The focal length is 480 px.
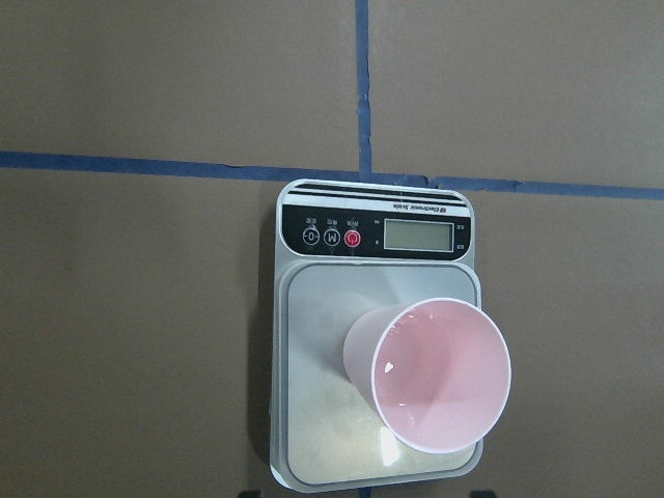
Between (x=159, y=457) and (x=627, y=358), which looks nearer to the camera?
(x=159, y=457)

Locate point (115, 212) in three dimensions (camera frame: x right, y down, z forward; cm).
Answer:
(-14.1, -2.6, 31.5)

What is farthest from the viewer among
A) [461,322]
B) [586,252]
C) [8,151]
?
[586,252]

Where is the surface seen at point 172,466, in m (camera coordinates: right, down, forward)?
(-0.105, 0.141, 0.316)

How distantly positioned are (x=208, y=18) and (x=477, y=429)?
0.313 m

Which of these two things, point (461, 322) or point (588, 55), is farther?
point (588, 55)

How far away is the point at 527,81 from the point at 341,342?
267 millimetres

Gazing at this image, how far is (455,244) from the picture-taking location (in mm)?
354

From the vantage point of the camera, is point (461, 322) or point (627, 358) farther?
point (627, 358)

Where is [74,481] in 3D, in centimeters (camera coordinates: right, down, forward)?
(-16.2, 14.4, 30.1)

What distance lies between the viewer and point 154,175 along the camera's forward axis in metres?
0.322

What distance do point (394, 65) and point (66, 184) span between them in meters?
0.246

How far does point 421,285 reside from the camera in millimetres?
330

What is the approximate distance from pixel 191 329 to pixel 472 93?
0.917 ft

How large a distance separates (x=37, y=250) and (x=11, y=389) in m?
0.087

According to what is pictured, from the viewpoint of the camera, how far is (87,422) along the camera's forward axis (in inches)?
12.02

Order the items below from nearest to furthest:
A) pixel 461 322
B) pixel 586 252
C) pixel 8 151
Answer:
pixel 461 322 → pixel 8 151 → pixel 586 252

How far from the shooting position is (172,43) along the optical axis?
0.327m

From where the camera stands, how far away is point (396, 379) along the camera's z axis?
1.048 ft

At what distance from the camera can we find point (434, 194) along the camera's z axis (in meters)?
0.351

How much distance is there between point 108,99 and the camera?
31.6 cm

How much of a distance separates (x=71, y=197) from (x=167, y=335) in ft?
0.354

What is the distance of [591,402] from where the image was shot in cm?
40.5
